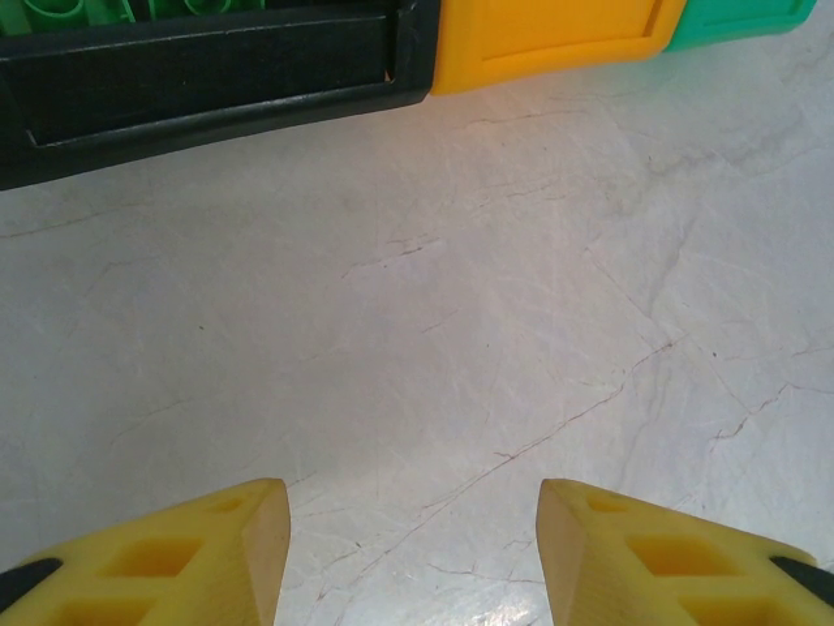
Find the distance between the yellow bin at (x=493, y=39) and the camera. Approx. 15.8 cm.
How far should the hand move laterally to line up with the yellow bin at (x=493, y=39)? Right by 2.6 cm.
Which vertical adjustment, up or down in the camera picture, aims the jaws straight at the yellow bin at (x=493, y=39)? Up.
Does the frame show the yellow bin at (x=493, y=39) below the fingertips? No.
